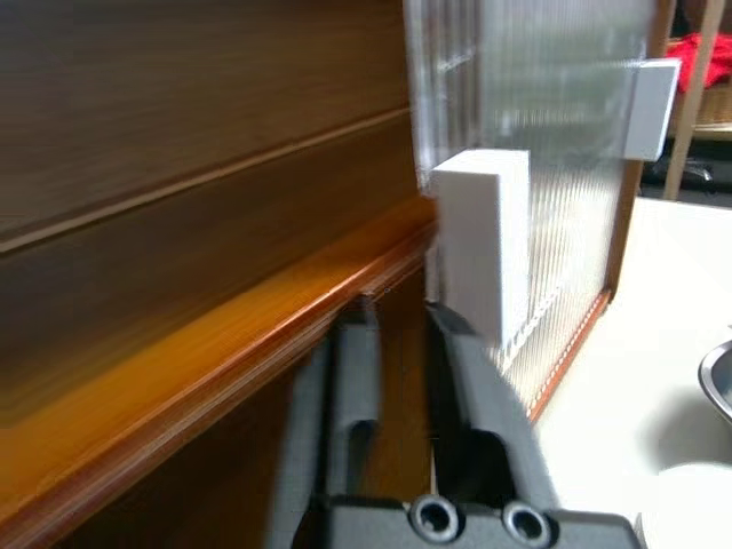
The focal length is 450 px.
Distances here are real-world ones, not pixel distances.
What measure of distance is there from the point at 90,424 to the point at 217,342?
1.28 inches

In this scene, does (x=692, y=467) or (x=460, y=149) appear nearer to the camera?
(x=460, y=149)

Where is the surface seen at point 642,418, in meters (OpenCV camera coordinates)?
(0.156, 0.080, 0.250)

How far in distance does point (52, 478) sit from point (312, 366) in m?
0.054

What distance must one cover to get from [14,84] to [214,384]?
0.239 feet

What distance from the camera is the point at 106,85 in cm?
9.7

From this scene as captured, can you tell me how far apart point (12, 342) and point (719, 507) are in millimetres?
272

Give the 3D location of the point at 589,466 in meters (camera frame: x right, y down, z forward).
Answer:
(0.115, 0.098, 0.228)

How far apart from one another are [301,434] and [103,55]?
8.9 centimetres

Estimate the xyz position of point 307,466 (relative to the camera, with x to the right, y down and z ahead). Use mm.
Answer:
(-9, 28, 66)

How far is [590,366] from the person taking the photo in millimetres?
289

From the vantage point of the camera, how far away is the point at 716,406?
23.8cm

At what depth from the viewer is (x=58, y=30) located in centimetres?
8.9

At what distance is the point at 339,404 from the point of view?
73 millimetres

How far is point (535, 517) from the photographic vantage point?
5.8 centimetres

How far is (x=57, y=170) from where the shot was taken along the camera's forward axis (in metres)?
0.093

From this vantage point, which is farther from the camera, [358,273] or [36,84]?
[358,273]

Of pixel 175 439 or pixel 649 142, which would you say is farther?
pixel 649 142

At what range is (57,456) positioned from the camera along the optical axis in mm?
88

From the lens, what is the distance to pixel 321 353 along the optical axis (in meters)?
0.086

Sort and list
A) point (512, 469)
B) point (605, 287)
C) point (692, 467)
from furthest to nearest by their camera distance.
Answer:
point (605, 287) → point (692, 467) → point (512, 469)

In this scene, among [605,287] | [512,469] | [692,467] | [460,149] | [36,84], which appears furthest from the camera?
[605,287]
